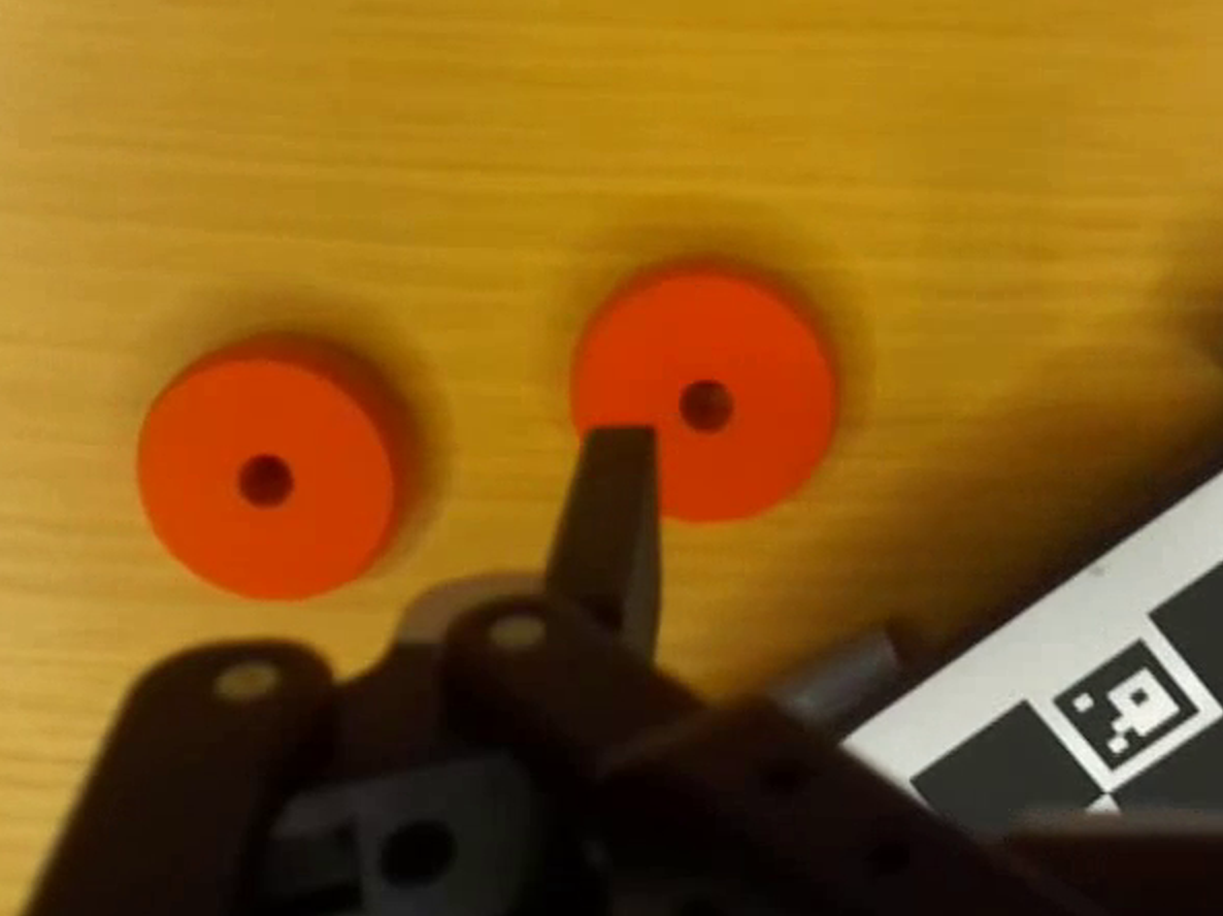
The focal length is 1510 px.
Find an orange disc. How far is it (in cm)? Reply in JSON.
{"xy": [700, 353], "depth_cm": 20.2}
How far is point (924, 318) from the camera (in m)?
0.214
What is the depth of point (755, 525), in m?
0.221
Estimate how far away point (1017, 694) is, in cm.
20.5
